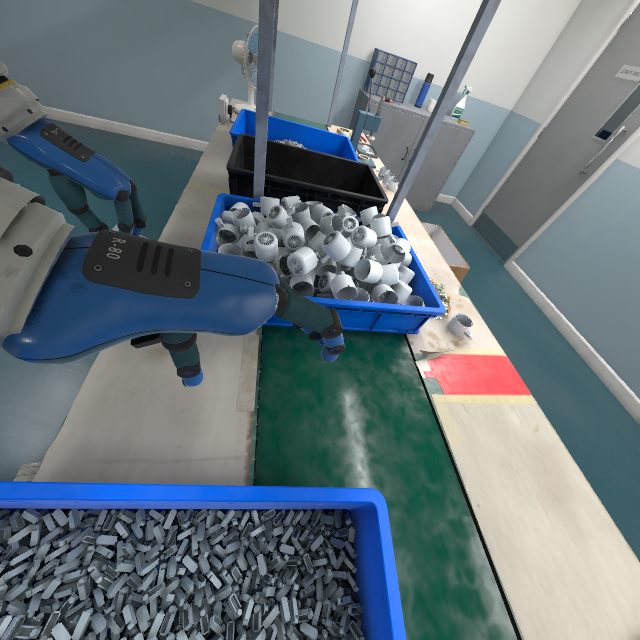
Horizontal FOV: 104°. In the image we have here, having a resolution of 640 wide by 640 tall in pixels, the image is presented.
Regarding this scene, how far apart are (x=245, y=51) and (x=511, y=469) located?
2235mm

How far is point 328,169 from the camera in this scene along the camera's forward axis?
106.1cm

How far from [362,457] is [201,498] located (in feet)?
0.953

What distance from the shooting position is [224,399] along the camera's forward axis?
481 millimetres

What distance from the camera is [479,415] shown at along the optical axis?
23.27 inches

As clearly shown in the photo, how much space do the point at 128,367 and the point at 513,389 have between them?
0.904m

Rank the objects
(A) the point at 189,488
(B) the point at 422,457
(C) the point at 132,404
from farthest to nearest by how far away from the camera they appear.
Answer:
(B) the point at 422,457, (C) the point at 132,404, (A) the point at 189,488

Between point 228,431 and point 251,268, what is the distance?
1.321 feet

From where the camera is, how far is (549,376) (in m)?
1.837

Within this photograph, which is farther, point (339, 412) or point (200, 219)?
point (200, 219)

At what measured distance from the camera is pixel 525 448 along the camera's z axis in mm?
564

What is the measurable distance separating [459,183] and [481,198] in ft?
1.524

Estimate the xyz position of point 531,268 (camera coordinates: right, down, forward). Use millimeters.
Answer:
(2125, -517, 2520)

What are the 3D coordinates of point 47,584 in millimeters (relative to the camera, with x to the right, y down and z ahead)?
(-311, 302, 286)

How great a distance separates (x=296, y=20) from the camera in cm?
219.3

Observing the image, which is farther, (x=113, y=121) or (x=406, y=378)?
(x=113, y=121)

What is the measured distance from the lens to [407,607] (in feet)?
1.194

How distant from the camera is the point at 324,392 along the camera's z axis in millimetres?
545

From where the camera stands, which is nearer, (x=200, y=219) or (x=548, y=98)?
(x=200, y=219)

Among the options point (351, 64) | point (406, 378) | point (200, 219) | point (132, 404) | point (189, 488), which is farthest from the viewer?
point (351, 64)

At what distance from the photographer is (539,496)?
1.651ft

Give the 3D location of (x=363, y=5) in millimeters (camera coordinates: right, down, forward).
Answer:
(375, -2714, 2164)

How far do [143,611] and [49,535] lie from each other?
15.0 cm
